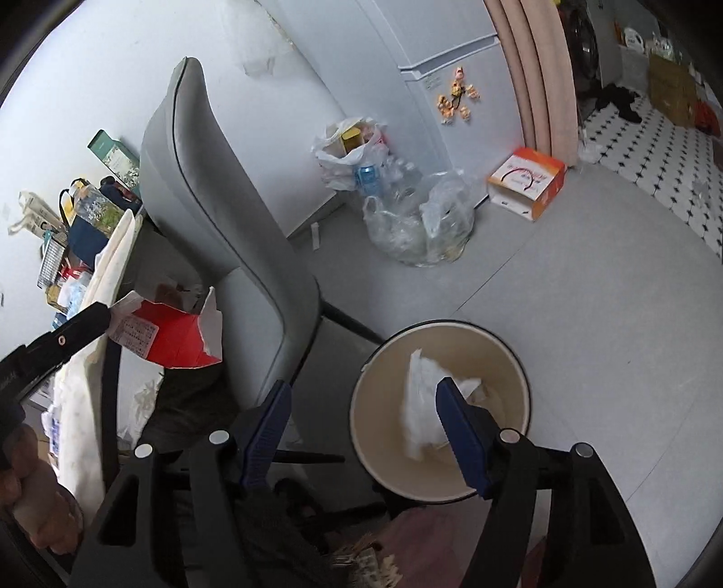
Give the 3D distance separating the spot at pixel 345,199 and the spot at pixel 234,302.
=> ~0.758 m
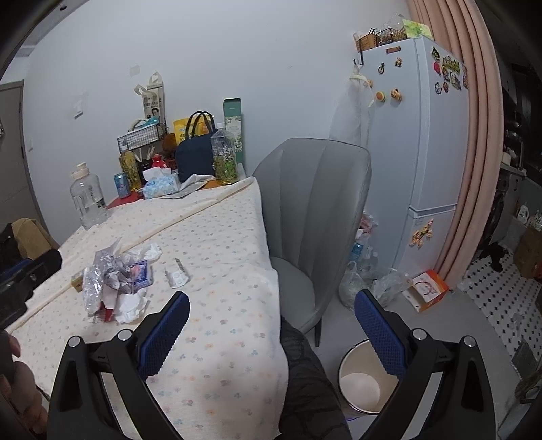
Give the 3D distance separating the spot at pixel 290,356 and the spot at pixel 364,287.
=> ~0.849 m
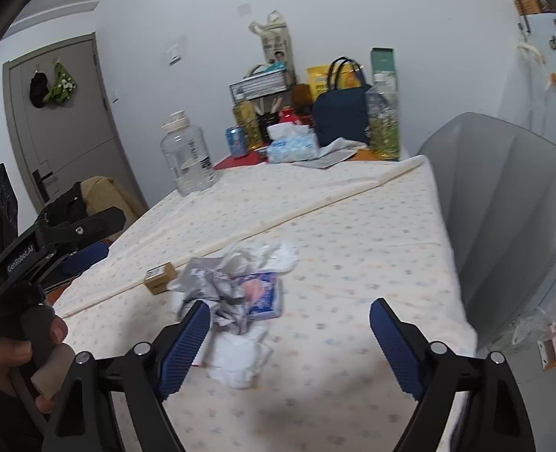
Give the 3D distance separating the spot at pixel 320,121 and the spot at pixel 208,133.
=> ~0.775 m
